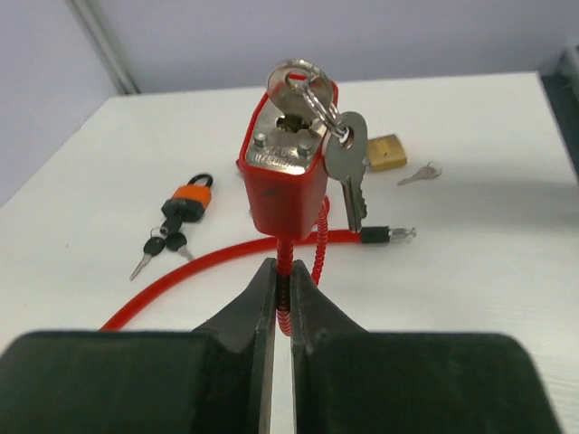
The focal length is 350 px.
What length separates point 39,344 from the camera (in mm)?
33

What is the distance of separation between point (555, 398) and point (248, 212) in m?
0.301

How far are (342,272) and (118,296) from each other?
22.2 cm

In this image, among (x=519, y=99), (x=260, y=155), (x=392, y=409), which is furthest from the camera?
(x=519, y=99)

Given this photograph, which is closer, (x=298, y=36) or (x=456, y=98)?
(x=456, y=98)

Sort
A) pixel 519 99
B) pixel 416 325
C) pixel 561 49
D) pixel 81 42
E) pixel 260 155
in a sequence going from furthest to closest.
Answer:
pixel 81 42 → pixel 561 49 → pixel 519 99 → pixel 416 325 → pixel 260 155

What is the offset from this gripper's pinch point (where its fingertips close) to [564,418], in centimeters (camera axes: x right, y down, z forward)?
(17.5, 10.4, 6.9)

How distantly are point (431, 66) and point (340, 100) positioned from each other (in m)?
0.162

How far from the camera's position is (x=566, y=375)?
0.763 ft

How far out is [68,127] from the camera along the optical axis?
0.584 meters

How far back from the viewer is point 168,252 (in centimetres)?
37.4

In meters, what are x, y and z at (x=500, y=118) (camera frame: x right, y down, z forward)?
(0.249, -0.123, 0.414)

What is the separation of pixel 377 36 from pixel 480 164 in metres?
0.274

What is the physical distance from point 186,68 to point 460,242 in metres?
0.557

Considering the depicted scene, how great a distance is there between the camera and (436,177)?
1.216ft

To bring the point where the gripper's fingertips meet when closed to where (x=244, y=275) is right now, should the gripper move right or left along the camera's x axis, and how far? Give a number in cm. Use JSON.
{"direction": "left", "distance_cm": 4.1}

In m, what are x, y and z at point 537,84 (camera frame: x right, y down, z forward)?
(0.315, -0.176, 0.444)

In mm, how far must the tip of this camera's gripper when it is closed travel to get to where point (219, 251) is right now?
211

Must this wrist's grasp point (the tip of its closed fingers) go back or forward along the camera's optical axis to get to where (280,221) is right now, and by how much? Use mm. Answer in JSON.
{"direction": "back", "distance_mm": 56}

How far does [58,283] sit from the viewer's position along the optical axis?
0.375 m

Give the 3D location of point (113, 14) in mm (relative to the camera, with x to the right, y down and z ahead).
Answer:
(-303, -352, 590)

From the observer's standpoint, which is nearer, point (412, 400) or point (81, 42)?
point (412, 400)

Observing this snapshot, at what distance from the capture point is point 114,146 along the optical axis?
54.1cm

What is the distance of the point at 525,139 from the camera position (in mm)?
384

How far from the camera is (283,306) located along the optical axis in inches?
5.22

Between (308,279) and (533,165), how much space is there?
1.150 feet

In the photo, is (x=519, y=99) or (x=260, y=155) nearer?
(x=260, y=155)
